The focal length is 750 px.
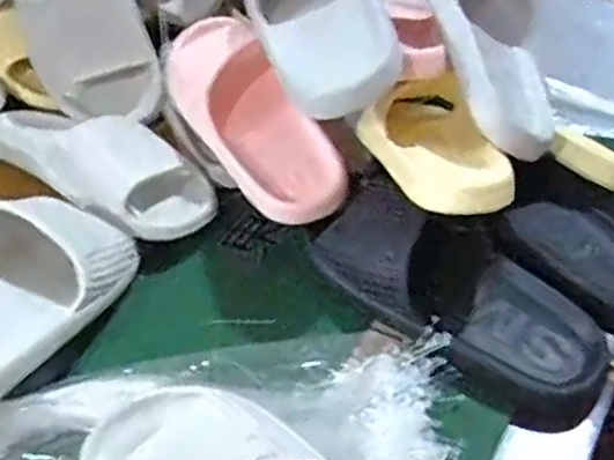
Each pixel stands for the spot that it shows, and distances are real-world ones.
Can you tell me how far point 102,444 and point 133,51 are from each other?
0.409 m

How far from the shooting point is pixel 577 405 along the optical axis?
1.637 ft

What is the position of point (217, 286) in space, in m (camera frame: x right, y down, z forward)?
(-0.074, 0.047, 0.632)

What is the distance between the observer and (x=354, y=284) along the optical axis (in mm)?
574

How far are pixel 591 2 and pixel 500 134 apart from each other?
0.482 meters

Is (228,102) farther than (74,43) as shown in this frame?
No

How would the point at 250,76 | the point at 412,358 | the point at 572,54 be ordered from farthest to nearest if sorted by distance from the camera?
the point at 572,54
the point at 250,76
the point at 412,358

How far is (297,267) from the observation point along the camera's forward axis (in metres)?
0.612

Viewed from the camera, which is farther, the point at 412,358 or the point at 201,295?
the point at 201,295

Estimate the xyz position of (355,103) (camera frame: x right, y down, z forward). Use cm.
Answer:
(3.7, -9.5, 56.8)

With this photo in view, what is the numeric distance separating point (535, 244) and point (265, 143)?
24.0cm

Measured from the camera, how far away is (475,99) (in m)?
0.558

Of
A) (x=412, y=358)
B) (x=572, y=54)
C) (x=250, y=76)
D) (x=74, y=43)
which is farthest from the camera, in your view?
(x=572, y=54)

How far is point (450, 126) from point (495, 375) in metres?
0.233

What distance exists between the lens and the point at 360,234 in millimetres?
575

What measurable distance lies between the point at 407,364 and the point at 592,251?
200mm

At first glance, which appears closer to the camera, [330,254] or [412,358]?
[412,358]

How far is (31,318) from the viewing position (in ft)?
1.759

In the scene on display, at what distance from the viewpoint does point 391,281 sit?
0.555 m

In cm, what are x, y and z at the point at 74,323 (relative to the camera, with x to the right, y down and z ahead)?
(-16.4, 6.6, 54.4)

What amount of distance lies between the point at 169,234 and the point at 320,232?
12.5cm

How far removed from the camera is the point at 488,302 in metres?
0.545

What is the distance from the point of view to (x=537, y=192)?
2.071ft
